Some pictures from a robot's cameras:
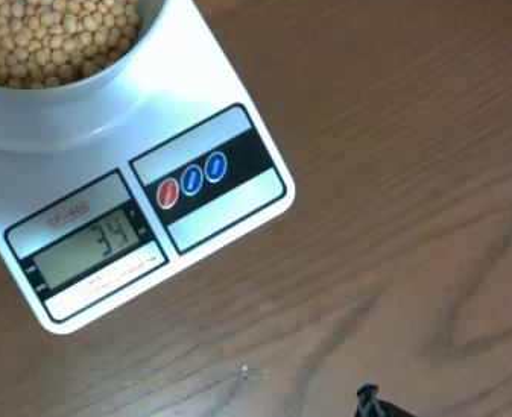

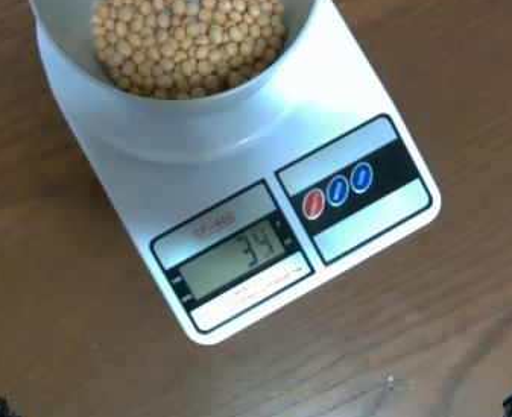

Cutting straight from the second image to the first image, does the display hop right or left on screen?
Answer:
left
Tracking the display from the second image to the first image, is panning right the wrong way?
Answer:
yes
